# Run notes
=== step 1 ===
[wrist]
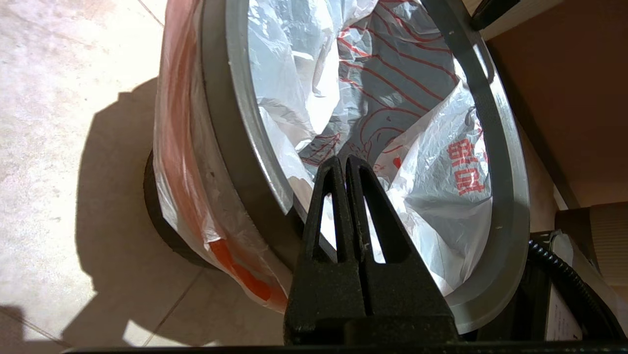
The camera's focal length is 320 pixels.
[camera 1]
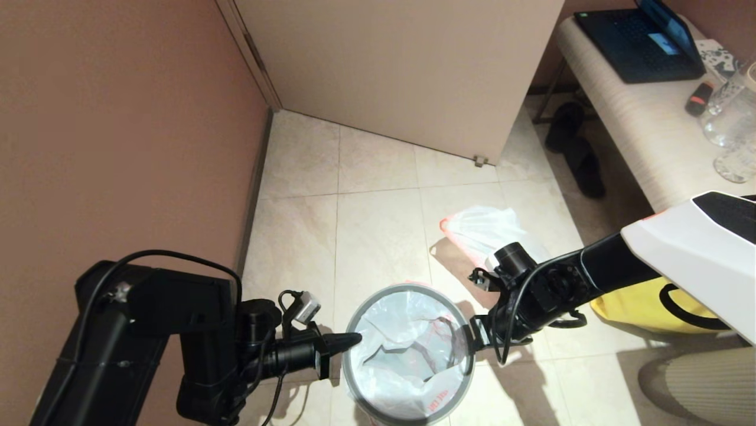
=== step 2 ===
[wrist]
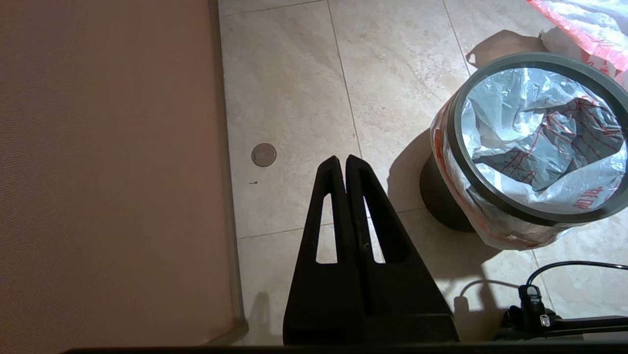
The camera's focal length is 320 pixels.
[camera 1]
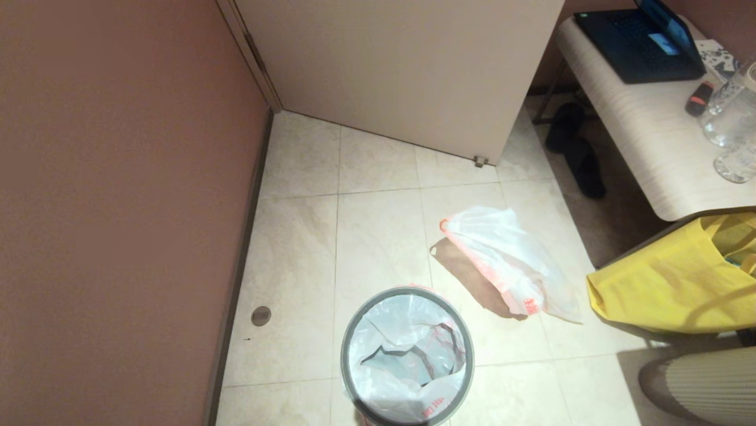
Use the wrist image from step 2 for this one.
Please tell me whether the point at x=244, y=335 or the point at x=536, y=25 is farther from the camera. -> point at x=536, y=25
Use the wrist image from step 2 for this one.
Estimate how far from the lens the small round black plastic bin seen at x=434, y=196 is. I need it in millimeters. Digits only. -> 633
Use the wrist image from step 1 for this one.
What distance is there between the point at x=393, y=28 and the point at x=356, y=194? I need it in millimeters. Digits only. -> 201
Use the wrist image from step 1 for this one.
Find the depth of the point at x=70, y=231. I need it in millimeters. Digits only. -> 291
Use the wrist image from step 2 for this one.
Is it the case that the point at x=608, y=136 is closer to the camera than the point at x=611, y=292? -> yes
